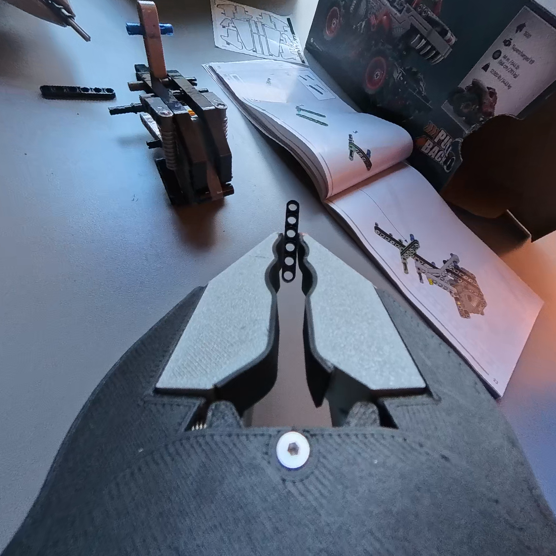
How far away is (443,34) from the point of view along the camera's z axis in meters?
0.215

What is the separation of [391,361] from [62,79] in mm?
302

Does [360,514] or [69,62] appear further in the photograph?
[69,62]

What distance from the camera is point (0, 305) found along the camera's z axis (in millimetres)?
146

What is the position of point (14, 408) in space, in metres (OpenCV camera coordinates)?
(-0.115, 0.057, 0.132)

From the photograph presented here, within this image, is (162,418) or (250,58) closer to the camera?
(162,418)

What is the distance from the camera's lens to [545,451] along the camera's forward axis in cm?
18.6

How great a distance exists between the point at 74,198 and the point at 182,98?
0.093m

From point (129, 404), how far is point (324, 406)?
125 millimetres

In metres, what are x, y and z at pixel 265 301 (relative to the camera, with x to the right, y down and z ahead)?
(-0.003, 0.007, 0.090)

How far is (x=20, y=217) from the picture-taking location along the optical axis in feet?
0.542

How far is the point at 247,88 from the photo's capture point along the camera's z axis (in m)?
0.263

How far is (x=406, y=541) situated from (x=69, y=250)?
193 millimetres

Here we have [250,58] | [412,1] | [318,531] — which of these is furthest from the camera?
[250,58]

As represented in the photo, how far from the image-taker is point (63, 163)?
185 millimetres

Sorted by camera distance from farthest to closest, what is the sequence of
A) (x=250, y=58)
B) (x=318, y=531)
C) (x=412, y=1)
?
(x=250, y=58)
(x=412, y=1)
(x=318, y=531)

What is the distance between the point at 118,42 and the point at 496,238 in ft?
1.370

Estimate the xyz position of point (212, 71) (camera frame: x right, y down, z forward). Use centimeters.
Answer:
(-6.4, -20.8, 26.6)

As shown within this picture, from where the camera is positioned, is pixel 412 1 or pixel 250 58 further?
pixel 250 58

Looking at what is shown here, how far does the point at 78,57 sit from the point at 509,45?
1.131ft

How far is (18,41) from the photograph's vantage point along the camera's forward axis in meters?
0.219

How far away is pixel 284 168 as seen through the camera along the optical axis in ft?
0.777

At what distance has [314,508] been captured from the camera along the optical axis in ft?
0.148
